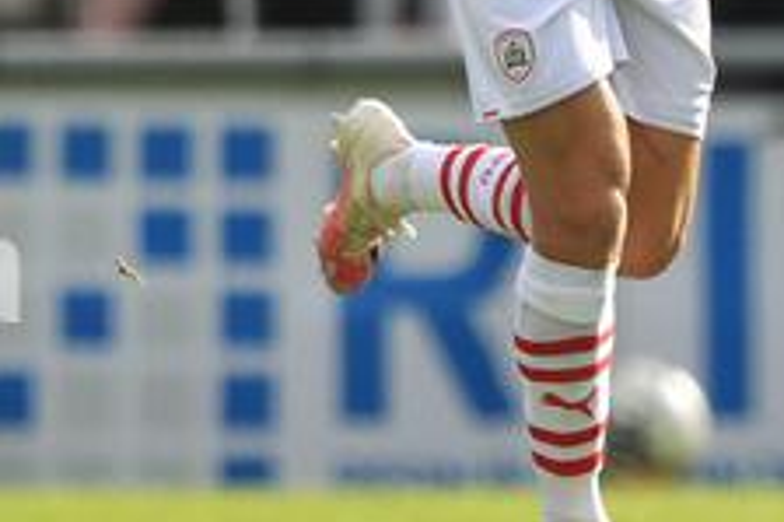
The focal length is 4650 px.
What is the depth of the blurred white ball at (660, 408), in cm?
1283.6
